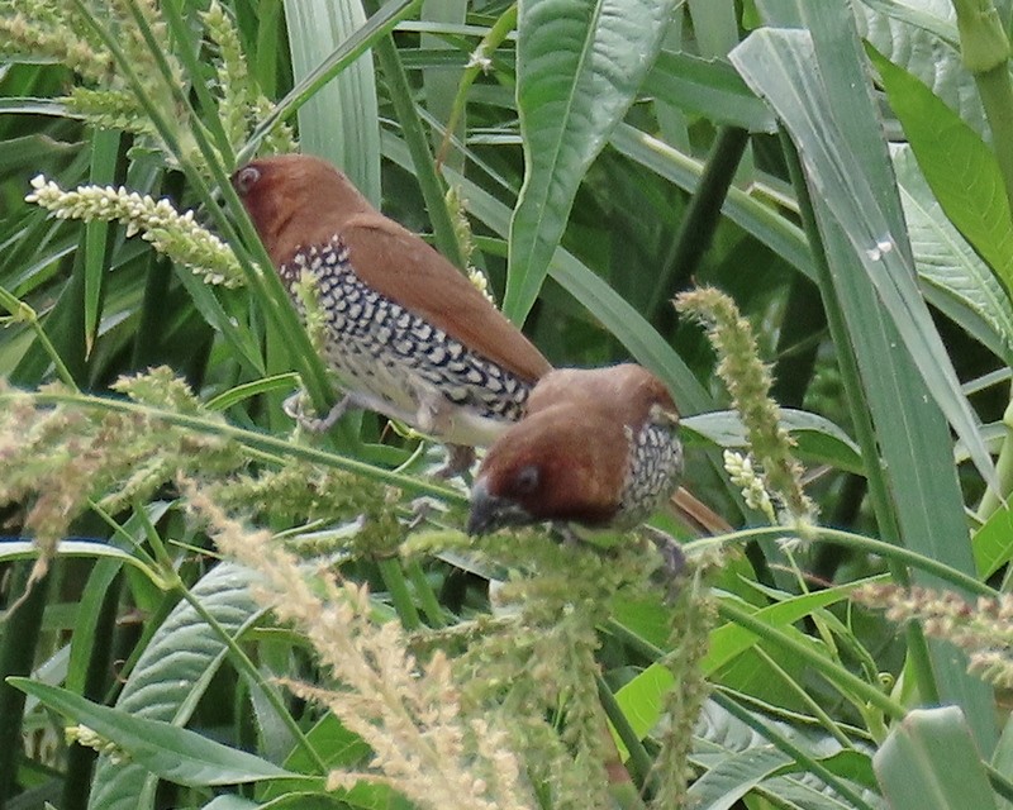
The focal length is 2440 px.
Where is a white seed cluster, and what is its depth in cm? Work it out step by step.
Pixel: (147, 225)
Opposite edges: (33, 180), (241, 271)
Span in pixels = √((241 − 33)² + (271 − 180)²) = 227 px
Real span ≈ 6.2 cm
Distance from the camera = focal length × real span ÷ span in pixels = 2440 × 6.2 ÷ 227 = 66.6 cm
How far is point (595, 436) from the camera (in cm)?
75.2
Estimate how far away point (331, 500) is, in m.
0.561
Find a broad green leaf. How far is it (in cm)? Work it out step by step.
Pixel: (857, 211)
Opposite edges: (762, 29), (994, 477)
Span in pixels = √((994 − 762)² + (477 − 29)²) = 505 px
Real span ≈ 11.7 cm
Distance from the camera = focal length × real span ÷ span in pixels = 2440 × 11.7 ÷ 505 = 56.5 cm
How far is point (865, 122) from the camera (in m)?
0.585
